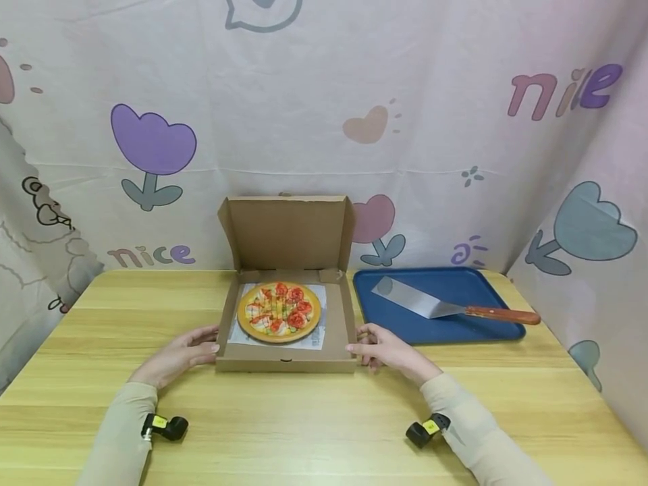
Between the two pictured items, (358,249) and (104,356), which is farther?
(358,249)

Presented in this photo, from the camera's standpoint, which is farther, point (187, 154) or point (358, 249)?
point (358, 249)

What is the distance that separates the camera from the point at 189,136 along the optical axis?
52.2 centimetres

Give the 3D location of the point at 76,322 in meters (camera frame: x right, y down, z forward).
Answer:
(-0.504, 0.181, 0.591)

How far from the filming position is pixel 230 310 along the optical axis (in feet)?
2.02

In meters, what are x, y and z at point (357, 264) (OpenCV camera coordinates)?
(0.080, 0.059, 0.780)

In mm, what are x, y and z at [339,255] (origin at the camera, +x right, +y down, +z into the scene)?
(36, 31, 733)

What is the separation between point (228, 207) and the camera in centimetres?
59.6

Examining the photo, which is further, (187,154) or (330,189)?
(330,189)

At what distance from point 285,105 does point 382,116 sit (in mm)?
167

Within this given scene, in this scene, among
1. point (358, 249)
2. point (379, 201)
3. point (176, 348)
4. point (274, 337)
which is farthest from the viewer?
point (358, 249)

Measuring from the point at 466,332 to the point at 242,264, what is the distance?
510mm

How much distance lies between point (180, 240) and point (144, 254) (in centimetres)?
10.9

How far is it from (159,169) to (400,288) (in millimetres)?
642

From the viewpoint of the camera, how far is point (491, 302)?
73.2 centimetres

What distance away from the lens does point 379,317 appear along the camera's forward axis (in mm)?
671

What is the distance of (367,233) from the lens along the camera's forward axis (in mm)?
715

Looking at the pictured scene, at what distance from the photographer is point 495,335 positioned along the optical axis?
0.66 m

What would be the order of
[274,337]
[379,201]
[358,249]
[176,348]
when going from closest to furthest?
[176,348] → [274,337] → [379,201] → [358,249]

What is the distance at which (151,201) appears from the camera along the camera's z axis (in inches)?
23.61

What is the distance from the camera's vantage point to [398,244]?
2.476ft

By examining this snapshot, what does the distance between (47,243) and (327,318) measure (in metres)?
0.62

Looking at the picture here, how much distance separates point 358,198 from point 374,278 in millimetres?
234
